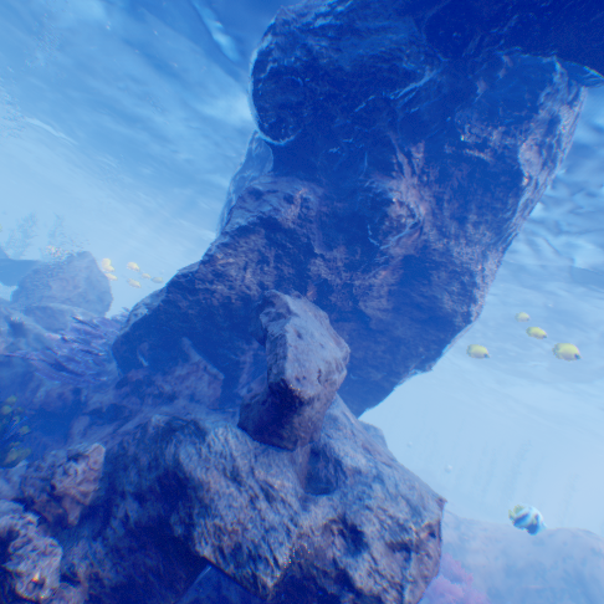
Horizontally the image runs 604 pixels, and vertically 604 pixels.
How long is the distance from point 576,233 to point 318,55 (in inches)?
480

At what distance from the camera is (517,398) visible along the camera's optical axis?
155 ft

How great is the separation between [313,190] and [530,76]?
458 centimetres

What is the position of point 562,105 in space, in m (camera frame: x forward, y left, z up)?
(7.75, -5.33, 4.05)

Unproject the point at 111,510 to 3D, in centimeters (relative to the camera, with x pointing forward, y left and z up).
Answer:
(532, 242, -263)

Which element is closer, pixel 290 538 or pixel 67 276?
pixel 290 538

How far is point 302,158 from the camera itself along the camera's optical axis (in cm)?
807

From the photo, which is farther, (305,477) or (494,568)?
(494,568)

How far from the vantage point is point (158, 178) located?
91.5ft

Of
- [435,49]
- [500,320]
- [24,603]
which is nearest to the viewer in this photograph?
[24,603]

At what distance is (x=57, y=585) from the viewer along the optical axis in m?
4.26

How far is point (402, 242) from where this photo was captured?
788cm

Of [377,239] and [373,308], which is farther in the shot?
[373,308]

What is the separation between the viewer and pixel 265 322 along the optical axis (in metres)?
6.39

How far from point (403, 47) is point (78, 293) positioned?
1297 centimetres

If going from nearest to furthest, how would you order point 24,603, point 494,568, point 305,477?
point 24,603, point 305,477, point 494,568

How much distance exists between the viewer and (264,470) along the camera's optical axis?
530 cm

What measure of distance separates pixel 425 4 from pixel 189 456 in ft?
24.8

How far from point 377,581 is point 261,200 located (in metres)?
6.36

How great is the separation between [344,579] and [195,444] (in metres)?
2.39

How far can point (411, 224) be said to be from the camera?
7548 millimetres

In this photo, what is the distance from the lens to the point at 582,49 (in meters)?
5.42

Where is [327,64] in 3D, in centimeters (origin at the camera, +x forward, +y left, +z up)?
(659, -44, 411)
